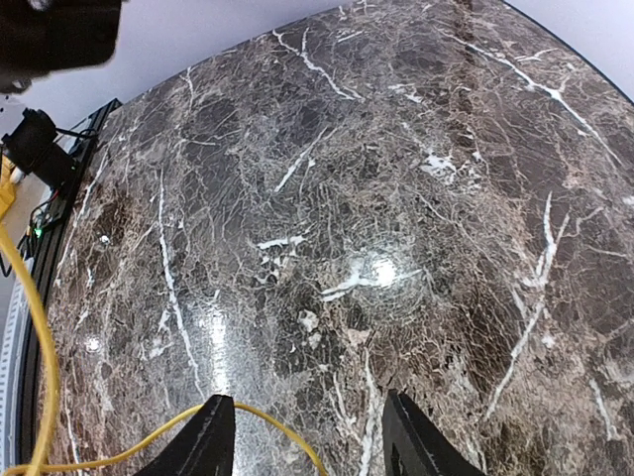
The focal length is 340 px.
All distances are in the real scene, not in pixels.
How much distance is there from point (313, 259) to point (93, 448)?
263mm

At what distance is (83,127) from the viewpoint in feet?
1.884

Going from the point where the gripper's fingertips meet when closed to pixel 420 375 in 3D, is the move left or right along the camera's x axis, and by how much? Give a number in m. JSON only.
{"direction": "right", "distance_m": 0.068}

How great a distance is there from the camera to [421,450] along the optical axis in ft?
0.214

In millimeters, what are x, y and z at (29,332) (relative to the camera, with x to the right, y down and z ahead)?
(-358, 121, 323)

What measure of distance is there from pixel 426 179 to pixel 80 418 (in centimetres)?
37.8

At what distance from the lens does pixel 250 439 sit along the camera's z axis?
0.197 m

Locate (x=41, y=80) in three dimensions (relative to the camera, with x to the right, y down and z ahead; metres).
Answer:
(-0.566, -0.335, 0.512)

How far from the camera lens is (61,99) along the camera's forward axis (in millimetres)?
560

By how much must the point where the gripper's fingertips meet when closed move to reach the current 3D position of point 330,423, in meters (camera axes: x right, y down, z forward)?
(0.014, 0.062, 0.095)

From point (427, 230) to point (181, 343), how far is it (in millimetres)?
208

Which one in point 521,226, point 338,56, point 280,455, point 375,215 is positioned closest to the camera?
point 280,455

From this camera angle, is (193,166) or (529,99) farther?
(193,166)

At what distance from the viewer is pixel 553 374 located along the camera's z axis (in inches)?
6.18

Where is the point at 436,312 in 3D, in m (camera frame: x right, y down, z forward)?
(0.082, 0.047, 0.203)

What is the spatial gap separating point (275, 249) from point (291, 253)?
0.59 inches

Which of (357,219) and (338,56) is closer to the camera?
(357,219)

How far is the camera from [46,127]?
1.262ft

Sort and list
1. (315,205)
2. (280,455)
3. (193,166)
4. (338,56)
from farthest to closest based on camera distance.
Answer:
(338,56) → (193,166) → (315,205) → (280,455)

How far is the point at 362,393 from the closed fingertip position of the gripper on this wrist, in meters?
0.113

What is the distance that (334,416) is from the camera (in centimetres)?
19.0

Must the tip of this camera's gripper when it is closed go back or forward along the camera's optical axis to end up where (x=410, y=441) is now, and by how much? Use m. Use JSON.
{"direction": "back", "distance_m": 0.021}

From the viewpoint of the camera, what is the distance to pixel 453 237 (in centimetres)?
22.4

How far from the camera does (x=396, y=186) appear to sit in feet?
0.853

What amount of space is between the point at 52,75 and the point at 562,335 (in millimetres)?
873

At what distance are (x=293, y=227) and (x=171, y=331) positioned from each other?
0.133 m

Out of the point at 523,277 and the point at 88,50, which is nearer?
the point at 88,50
